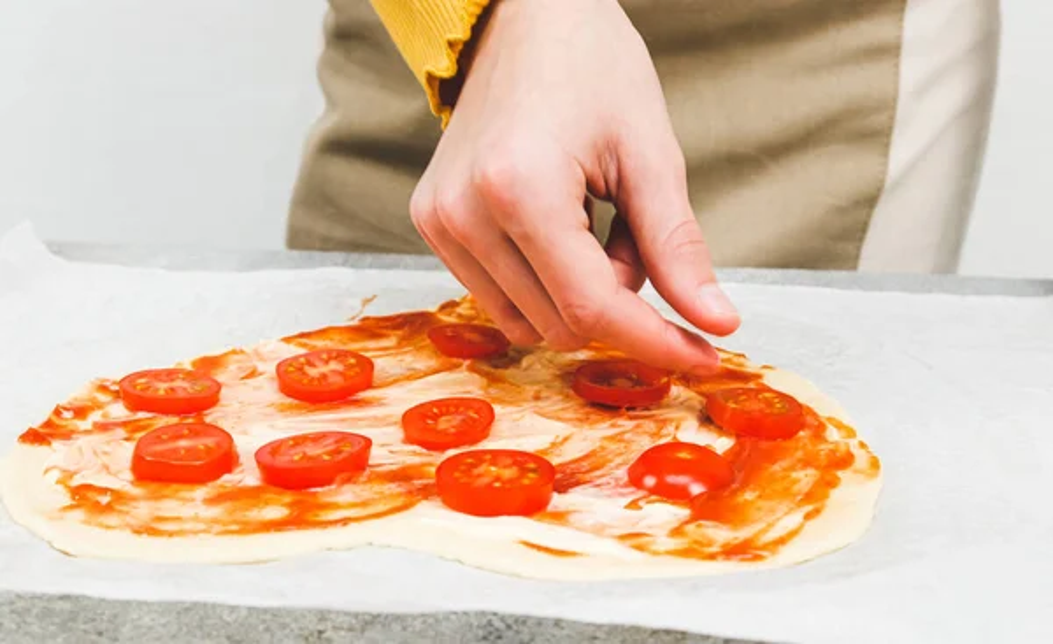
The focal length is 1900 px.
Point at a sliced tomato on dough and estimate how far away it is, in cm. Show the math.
Location: (495, 483)
Edge pixels: (436, 481), (551, 483)
Span in the image = sqrt((551 - 436)**2 + (483 - 481)**2) = 115 px
Physical span ~ 3.5 cm
Depth = focal length * physical span / span in the image = 1900 * 3.5 / 115 = 57.8 cm
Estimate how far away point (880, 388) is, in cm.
67.7
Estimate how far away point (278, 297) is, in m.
0.763
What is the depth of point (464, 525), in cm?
56.6
